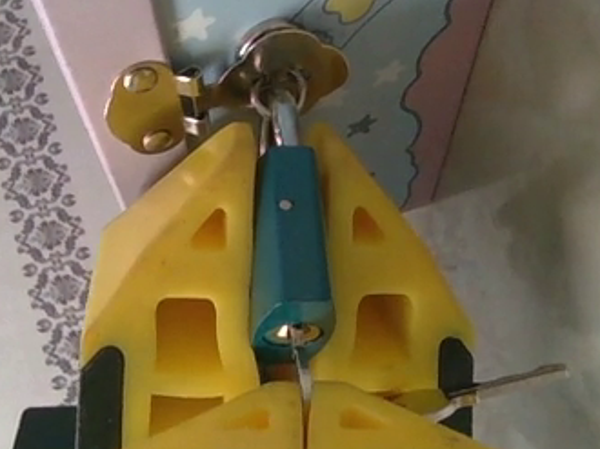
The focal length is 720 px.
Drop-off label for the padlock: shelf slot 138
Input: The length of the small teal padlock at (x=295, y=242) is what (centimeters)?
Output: 3.9 centimeters
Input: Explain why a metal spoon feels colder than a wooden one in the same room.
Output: Metal conducts heat away from your hand faster than wood does.
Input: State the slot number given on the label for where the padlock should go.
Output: Slot 138
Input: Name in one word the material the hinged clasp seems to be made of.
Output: Metal
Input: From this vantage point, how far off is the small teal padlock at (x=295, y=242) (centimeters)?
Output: 9.5 centimeters
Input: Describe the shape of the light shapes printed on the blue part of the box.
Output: Five-pointed stars
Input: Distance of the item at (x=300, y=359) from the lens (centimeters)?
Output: 9.9 centimeters
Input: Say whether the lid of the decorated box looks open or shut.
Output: The decorated box looks shut, with its latch fastened.
